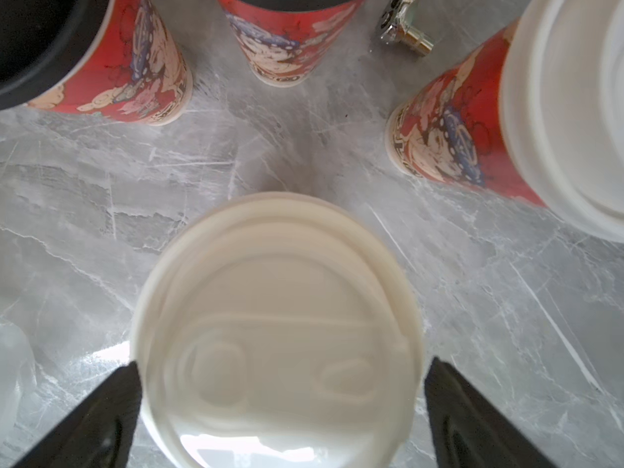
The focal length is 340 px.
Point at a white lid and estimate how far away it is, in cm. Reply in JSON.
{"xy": [283, 368], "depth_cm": 9.0}
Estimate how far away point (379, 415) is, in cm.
9.0
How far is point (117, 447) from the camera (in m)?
0.087
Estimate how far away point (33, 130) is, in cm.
26.1
